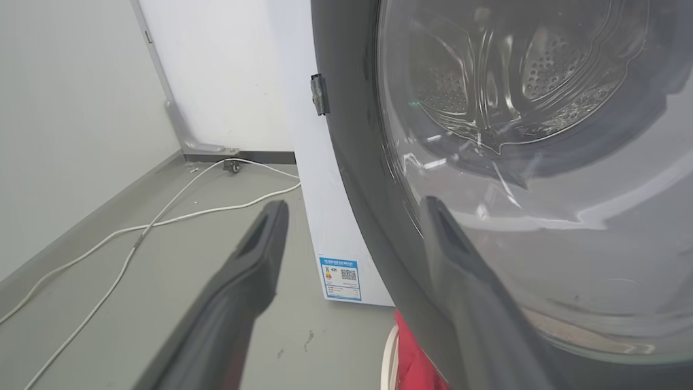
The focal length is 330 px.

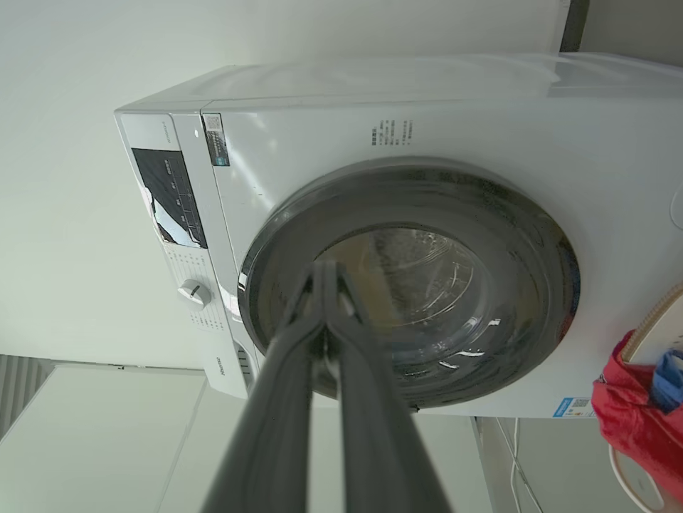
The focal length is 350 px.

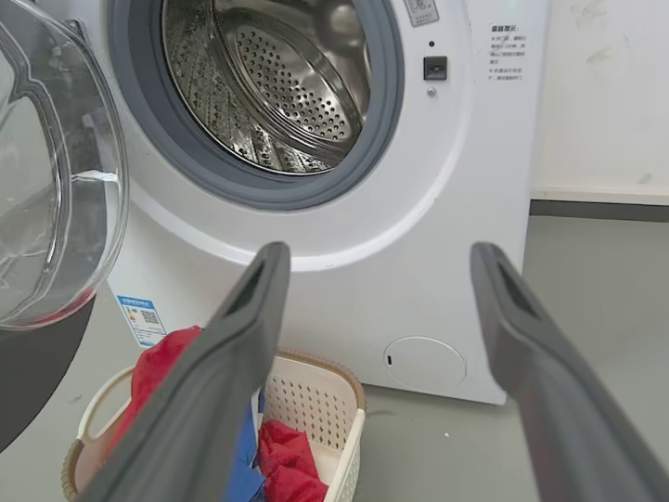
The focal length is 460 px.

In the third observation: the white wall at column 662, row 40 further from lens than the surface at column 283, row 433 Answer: yes
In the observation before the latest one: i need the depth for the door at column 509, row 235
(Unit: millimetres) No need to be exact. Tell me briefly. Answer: Approximately 438mm.
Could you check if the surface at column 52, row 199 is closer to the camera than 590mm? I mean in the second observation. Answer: no
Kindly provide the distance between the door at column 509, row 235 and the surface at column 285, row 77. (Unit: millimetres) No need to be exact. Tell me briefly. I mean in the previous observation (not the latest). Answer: About 440mm, straight-line.
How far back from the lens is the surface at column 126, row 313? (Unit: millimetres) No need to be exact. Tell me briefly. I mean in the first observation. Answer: It's 745mm away.
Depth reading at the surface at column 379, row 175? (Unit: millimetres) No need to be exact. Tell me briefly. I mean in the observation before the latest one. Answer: Somewhere near 397mm.
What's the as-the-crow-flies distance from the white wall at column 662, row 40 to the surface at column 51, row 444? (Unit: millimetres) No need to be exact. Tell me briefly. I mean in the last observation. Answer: About 1256mm.
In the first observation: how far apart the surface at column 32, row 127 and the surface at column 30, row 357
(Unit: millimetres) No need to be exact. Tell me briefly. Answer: Around 499mm.
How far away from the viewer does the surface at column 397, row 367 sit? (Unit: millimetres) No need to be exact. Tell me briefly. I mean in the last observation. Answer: Roughly 650mm from the viewpoint.
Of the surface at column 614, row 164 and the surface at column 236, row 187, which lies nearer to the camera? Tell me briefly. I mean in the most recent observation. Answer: The surface at column 236, row 187.
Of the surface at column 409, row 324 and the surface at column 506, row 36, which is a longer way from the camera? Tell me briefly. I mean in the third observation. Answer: The surface at column 409, row 324, I'd say.
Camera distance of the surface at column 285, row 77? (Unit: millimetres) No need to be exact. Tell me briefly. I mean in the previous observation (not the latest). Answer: Its depth is about 593mm.
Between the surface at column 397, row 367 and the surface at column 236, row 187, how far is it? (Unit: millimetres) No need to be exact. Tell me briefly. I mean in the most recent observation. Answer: Straight line: 330mm.
